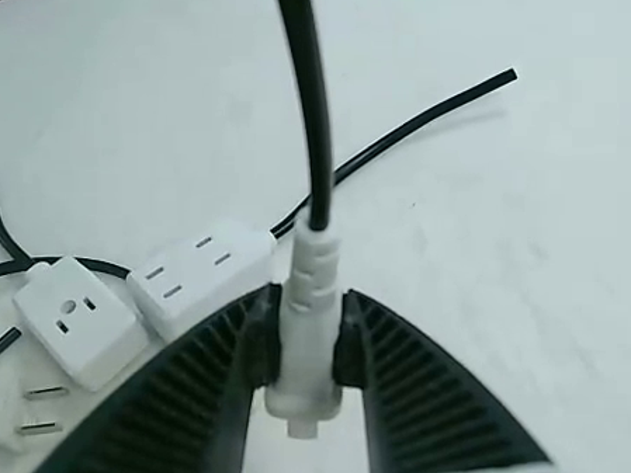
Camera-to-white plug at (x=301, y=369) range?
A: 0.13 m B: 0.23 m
A: 0.13 m

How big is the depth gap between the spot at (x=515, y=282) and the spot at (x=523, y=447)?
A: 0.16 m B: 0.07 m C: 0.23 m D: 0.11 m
A: 0.16 m

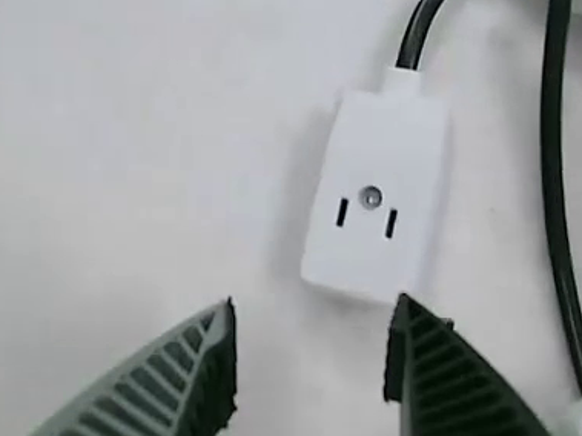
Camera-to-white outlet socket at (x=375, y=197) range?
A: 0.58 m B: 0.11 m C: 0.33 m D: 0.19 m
D: 0.19 m

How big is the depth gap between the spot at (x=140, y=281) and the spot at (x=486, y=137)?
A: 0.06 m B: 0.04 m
B: 0.04 m

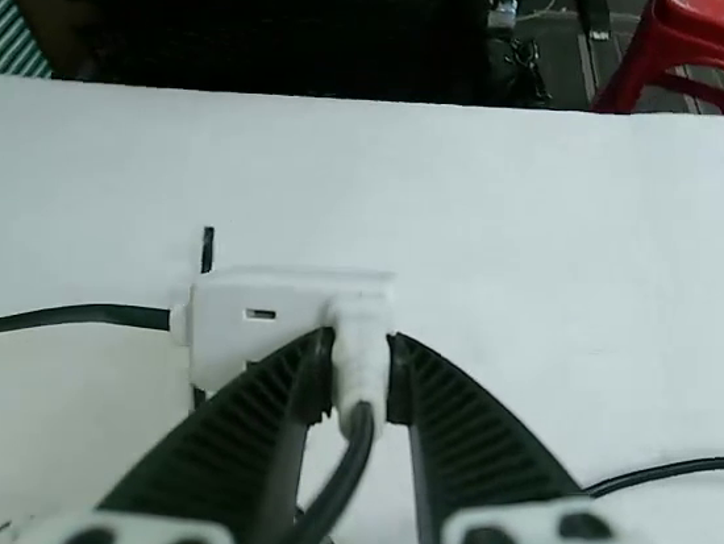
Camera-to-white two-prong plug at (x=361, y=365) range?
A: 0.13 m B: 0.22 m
A: 0.13 m

